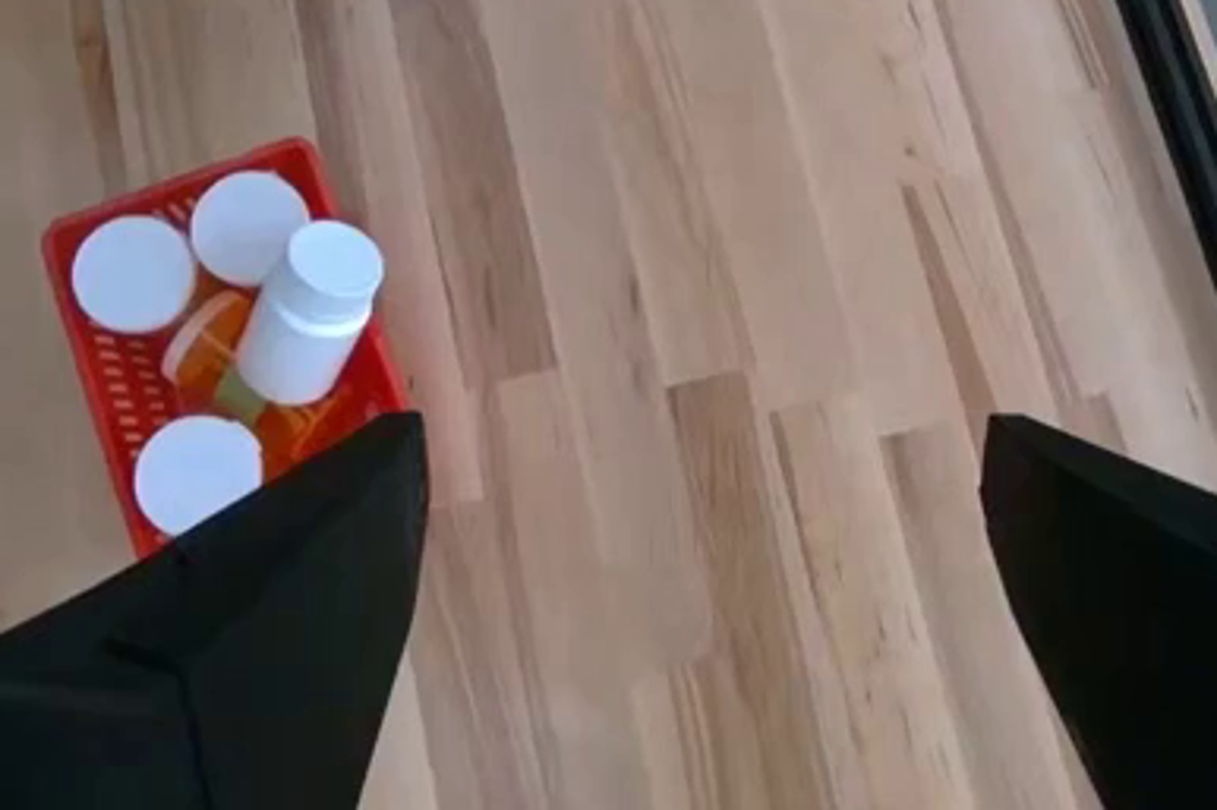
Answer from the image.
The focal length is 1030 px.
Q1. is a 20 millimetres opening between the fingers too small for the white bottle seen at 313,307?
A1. yes

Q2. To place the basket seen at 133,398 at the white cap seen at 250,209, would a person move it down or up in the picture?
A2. up

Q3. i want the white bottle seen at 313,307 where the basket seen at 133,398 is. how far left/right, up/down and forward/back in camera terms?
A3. left 80 millimetres / down 37 millimetres / forward 30 millimetres

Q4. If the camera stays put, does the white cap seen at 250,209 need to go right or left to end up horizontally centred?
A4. right

